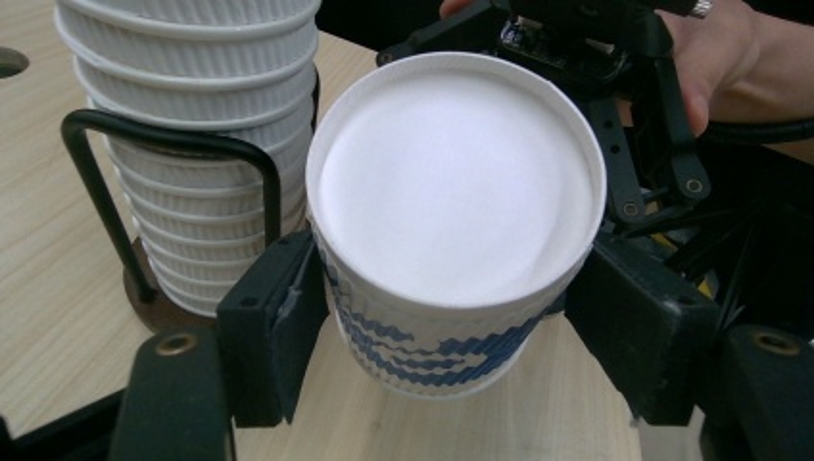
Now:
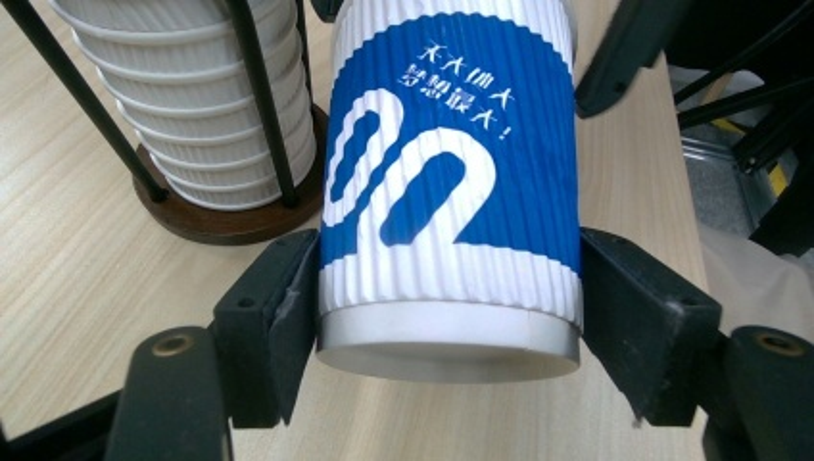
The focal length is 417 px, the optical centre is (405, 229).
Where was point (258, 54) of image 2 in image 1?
[275, 210]
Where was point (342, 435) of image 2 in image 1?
out of view
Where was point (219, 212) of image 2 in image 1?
[204, 318]
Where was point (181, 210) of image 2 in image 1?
[167, 313]
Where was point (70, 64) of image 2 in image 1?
[106, 195]
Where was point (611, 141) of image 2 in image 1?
hidden
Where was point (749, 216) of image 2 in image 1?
hidden
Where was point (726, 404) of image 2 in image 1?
on the gripper
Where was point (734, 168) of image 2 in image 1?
hidden
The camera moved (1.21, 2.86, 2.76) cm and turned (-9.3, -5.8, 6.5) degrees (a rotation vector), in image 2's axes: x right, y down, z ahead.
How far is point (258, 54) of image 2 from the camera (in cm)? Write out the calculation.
In image 1: (275, 210)
Lens distortion: small
Corrected for the turn = (275, 210) rotated by (9.3, 5.8, -6.5) degrees = (313, 155)
Disparity in y = 155 − 54 = 101 px
Pixels from centre = 155 − 229 = -74 px
Depth = (focal length × move down − pixels from centre × move ahead) ÷ disparity = (417 × 2.86 − (-74) × 2.76) ÷ 101 = (1192.62 − (-204.24)) ÷ 101 = 1396.86 ÷ 101 = 13.8 cm
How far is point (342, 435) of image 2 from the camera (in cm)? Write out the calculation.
In image 1: out of view, so can't triangulate
Depth ≈ 16.2 cm
